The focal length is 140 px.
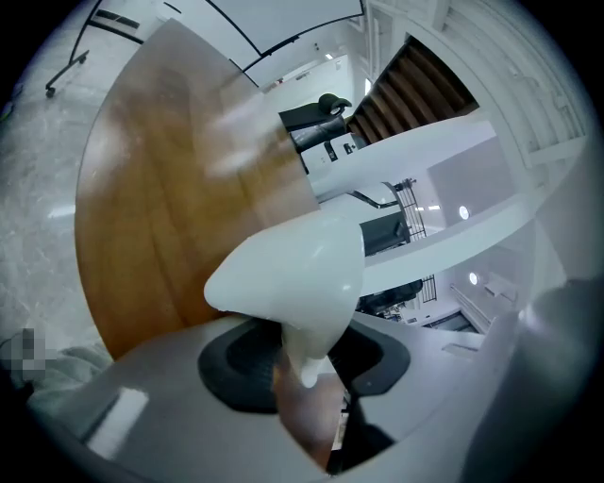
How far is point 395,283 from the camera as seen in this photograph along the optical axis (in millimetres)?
865

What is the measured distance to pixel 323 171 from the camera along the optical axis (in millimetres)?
1160

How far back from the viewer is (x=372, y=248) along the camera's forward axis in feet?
4.211

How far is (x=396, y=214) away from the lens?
119.9 cm

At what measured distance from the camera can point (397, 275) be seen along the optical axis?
0.857m

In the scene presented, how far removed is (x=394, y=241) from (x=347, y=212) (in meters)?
0.532

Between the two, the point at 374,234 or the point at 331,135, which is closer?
the point at 374,234

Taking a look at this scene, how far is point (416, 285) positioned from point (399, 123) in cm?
243.6

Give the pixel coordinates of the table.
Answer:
(161, 207)

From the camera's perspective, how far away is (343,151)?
1659mm

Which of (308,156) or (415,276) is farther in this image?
(308,156)

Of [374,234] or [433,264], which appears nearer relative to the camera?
[433,264]

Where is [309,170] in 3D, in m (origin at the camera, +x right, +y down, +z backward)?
(0.108, -0.961, -1.835)

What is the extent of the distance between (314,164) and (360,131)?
1.702m

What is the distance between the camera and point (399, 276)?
854mm

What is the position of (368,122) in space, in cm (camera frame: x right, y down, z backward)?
(130.5, -229.4, -213.9)

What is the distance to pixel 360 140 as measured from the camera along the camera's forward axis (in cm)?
157.5

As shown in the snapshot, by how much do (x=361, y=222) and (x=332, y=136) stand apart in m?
1.534
